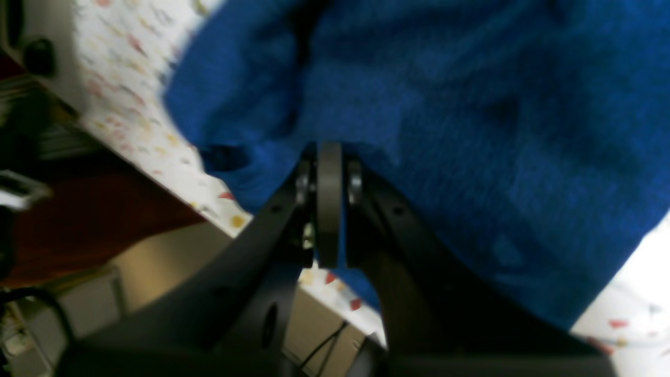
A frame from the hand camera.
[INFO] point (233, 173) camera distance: 20.7 centimetres
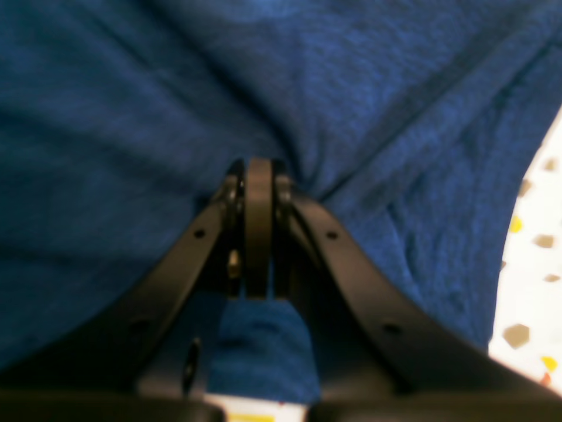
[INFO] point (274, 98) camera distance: 12.4 centimetres
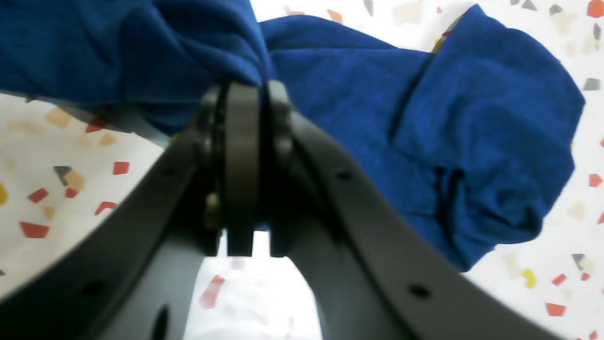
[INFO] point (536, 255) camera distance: 26.7 centimetres
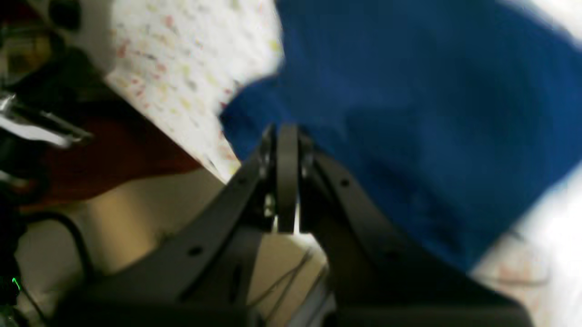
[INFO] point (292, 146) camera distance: 9.5 centimetres
